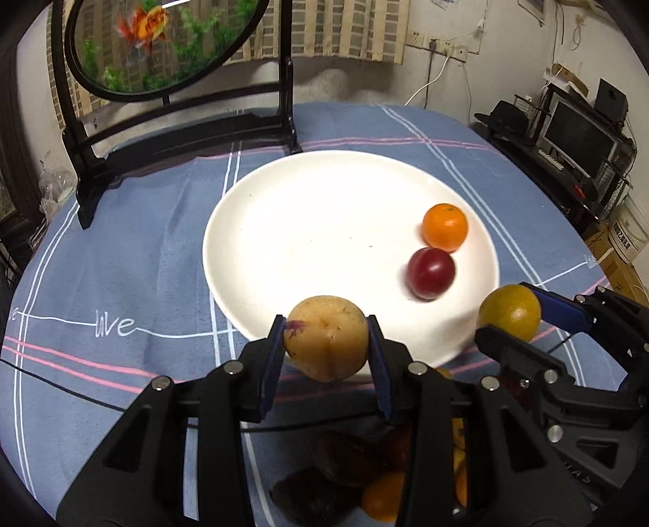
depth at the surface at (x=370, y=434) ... 12.7 centimetres
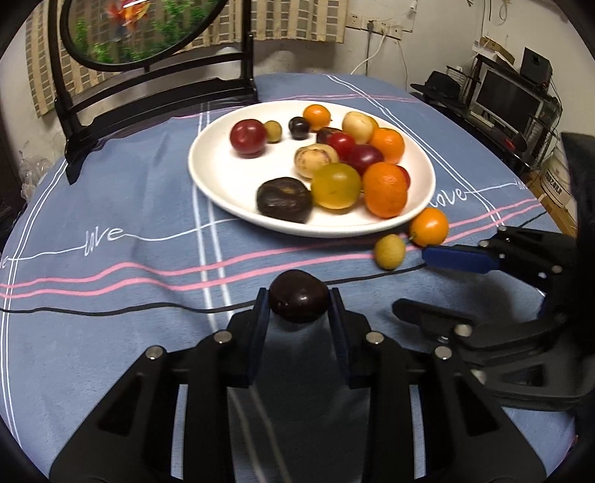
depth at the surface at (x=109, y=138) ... 29.2 centimetres
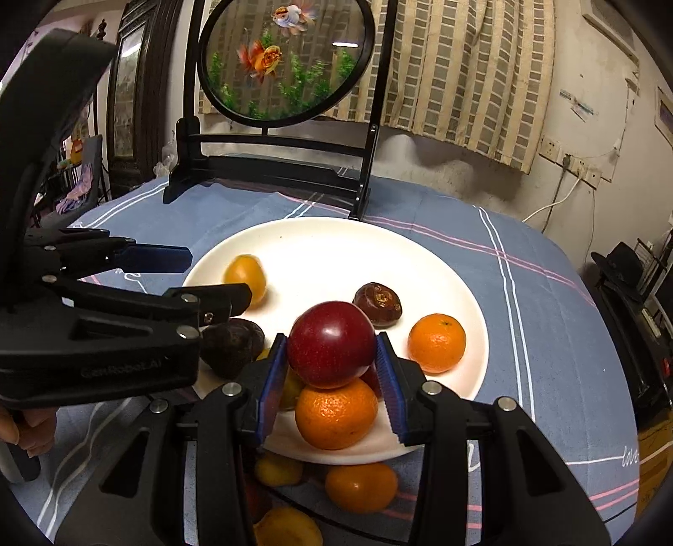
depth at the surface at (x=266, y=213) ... 36.2 centimetres
